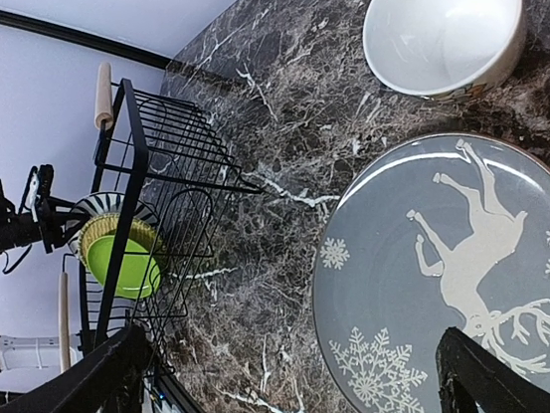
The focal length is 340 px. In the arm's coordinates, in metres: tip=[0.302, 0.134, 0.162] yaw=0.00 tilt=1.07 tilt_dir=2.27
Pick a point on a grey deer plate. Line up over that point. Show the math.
Grey deer plate: pixel (456, 232)
Spot straight below the gripper: (470, 304)
Gap right in the image ~ -0.006 m
Gap up in the image ~ 0.047 m
Image right, in the arm's axes = (cos(yaw), sin(yaw)) = (cos(0.00), sin(0.00)) = (1.000, 0.000)
Image up, in the arm's axes = (-sin(yaw), cos(yaw)) = (0.000, 1.000)
Move = gap right * image right + gap up * image up = -0.006 * (1.000, 0.000) + 0.047 * (0.000, 1.000) = (-0.006, 0.047) m
New position = tip + move = (0.302, 0.134) + (-0.006, 0.047) = (0.296, 0.181) m
Length of the move = sqrt((-0.006)**2 + 0.047**2) = 0.047 m
Lined up before moving (within 0.02 m)? 0.047 >= 0.02, so no
